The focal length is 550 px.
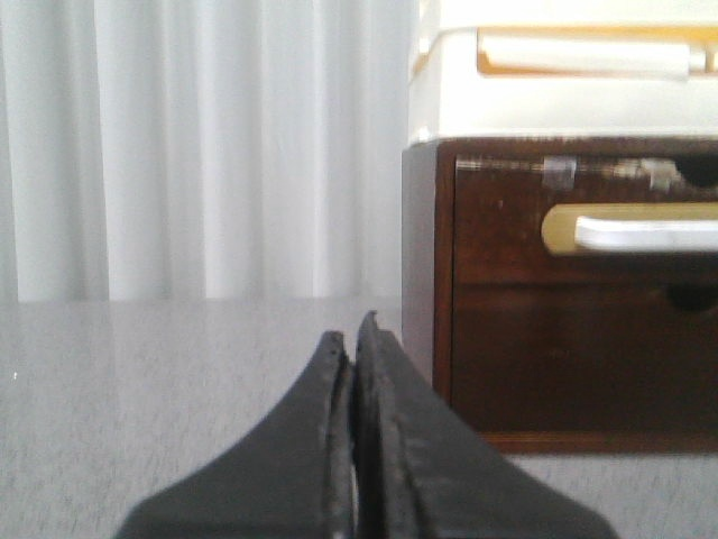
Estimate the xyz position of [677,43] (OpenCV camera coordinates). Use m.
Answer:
(0.198, -0.126, 0.346)

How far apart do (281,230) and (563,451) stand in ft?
1.693

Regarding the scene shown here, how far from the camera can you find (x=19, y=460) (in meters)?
0.378

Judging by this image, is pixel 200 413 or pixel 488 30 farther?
pixel 200 413

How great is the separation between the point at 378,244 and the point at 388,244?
0.015 meters

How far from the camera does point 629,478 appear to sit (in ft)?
1.146

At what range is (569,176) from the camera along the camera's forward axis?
352 mm

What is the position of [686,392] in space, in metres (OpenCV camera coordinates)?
(0.219, 0.099, 0.372)

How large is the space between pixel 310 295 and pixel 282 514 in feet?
2.513

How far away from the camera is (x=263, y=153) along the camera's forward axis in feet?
2.547

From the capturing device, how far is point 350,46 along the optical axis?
0.758m

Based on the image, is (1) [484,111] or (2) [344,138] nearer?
(1) [484,111]

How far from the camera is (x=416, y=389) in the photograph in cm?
8.7

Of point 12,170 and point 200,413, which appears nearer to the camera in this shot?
point 200,413

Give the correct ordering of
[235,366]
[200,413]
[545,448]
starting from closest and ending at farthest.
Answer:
[545,448] → [200,413] → [235,366]

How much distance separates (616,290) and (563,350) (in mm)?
52

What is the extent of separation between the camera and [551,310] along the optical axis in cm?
36.5

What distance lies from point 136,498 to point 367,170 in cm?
53.9

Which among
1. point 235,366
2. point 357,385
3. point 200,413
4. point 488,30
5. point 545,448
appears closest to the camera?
point 357,385

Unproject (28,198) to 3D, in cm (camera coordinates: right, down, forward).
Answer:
(-46.8, -6.5, 78.3)

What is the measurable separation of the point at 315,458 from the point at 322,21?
765 mm

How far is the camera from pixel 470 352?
14.59 inches

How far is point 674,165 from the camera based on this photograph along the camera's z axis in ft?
1.153
